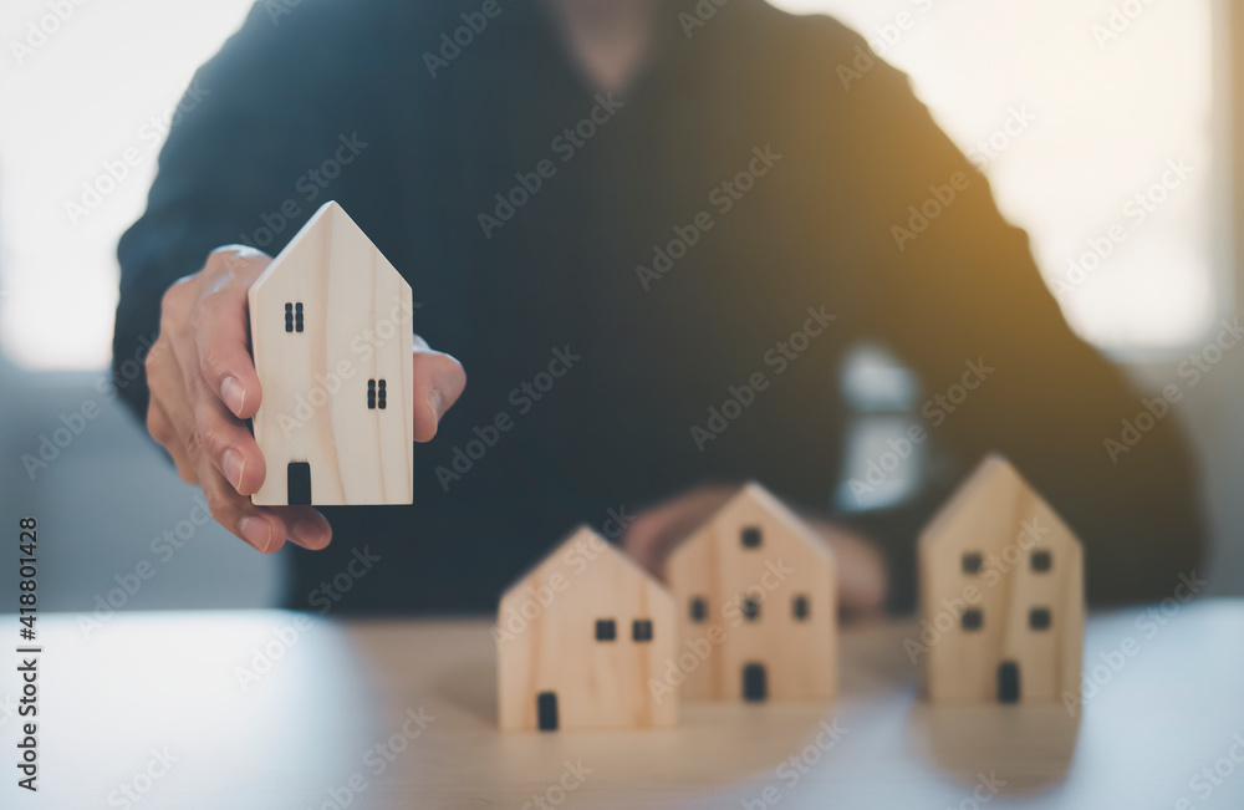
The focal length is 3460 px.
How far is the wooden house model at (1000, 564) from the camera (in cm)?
142.1
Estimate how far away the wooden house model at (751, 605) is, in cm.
142.9
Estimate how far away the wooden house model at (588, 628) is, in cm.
138.8
